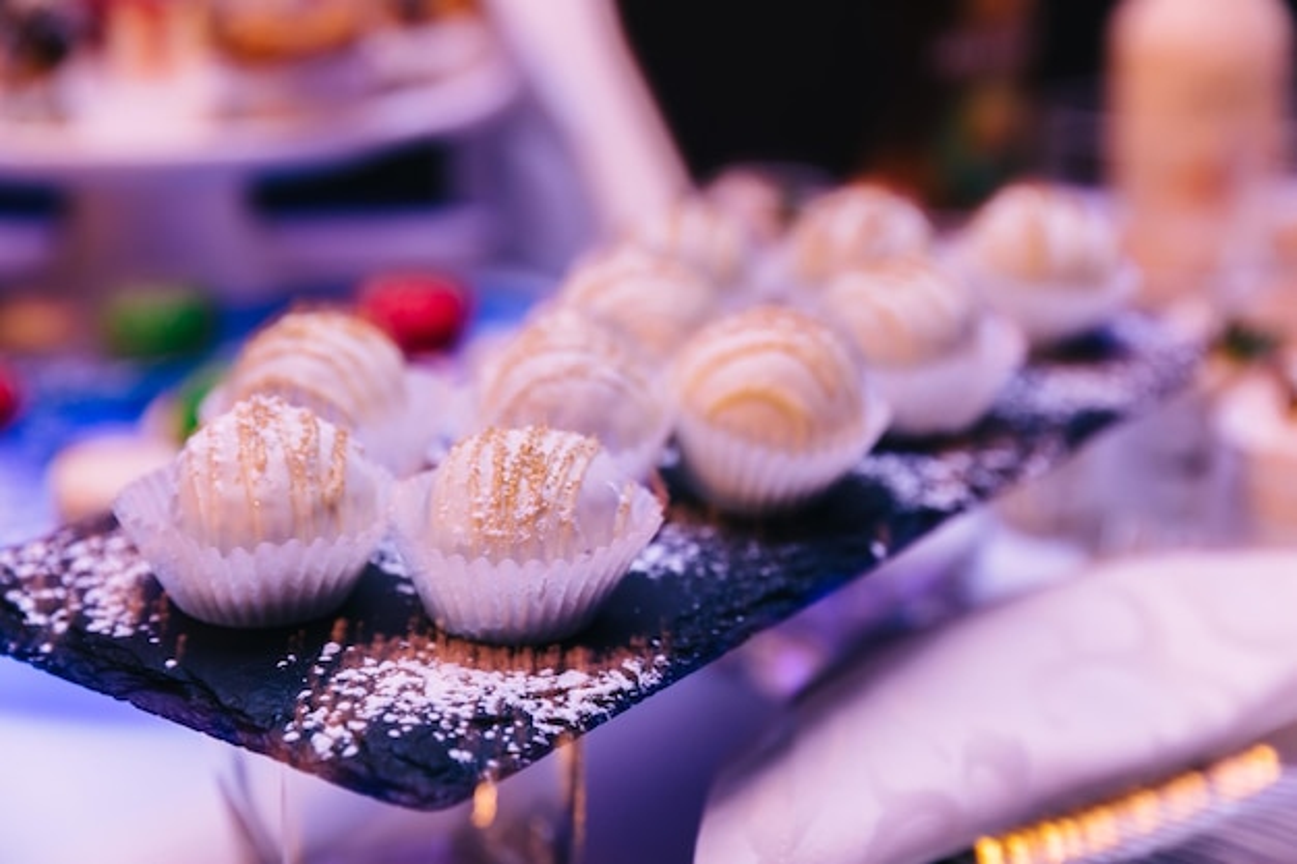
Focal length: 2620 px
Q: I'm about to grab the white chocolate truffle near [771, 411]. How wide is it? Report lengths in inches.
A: 1.4in.
